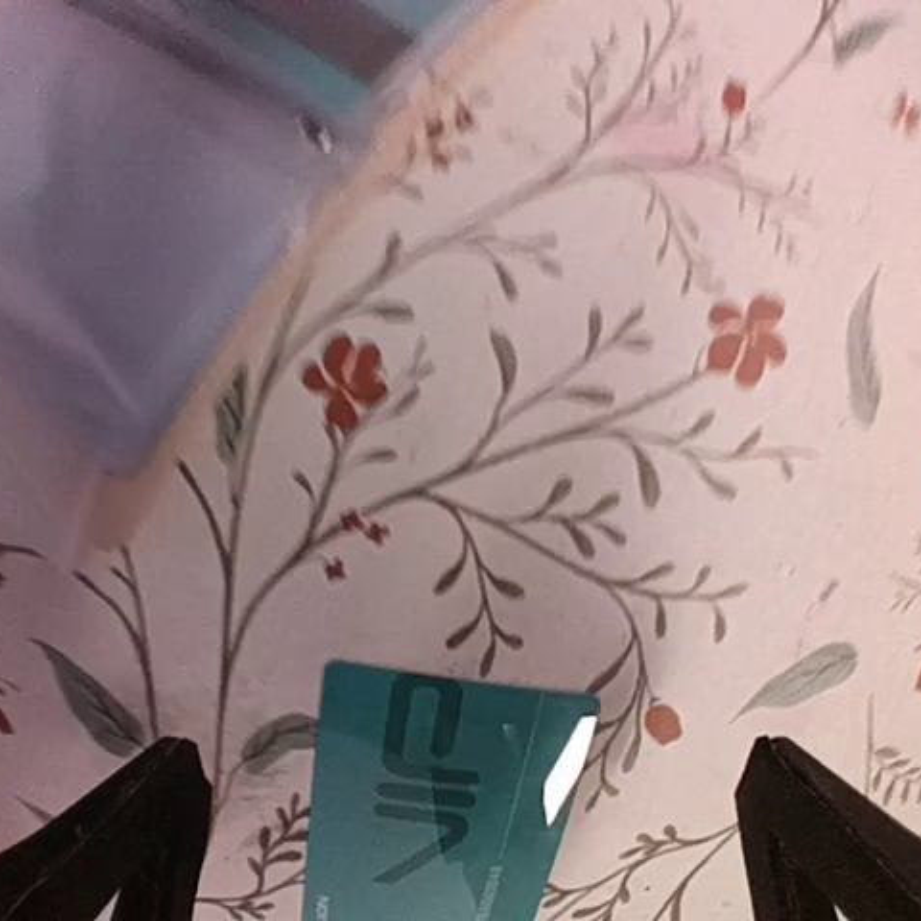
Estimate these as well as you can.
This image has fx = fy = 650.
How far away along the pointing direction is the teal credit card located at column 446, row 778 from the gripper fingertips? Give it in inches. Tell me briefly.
0.7 in along the approach axis.
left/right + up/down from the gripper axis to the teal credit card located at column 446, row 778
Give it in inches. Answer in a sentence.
It's 0.2 in to the left and 1.0 in down.
